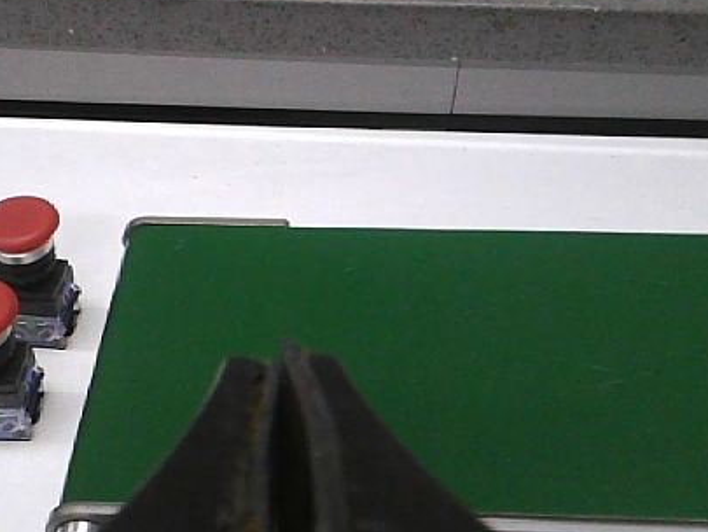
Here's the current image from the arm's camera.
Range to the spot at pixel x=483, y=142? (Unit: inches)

23.3 inches.

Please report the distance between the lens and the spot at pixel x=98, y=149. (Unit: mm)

561 millimetres.

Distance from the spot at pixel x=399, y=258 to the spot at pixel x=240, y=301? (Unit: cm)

7.8 centimetres.

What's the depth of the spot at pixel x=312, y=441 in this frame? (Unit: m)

0.091 metres.

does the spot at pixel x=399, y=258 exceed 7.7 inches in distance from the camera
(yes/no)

Yes.

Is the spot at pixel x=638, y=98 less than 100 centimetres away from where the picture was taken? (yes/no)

Yes.

